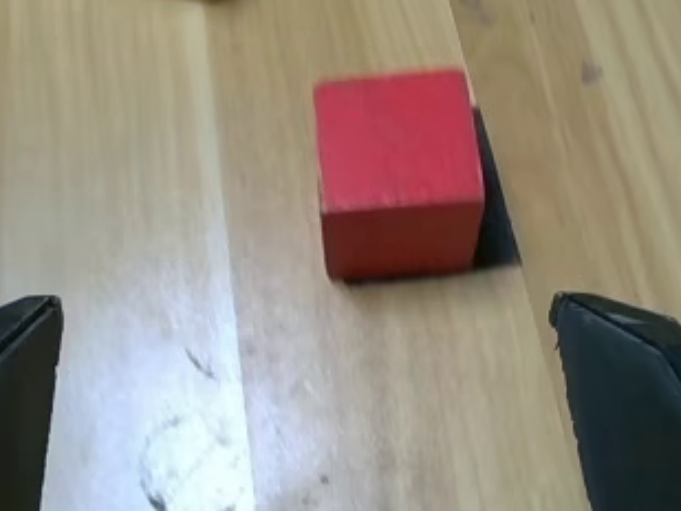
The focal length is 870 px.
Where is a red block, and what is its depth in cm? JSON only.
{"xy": [397, 148], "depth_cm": 21.8}
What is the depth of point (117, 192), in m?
0.272
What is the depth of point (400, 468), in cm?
22.2
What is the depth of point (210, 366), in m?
0.242
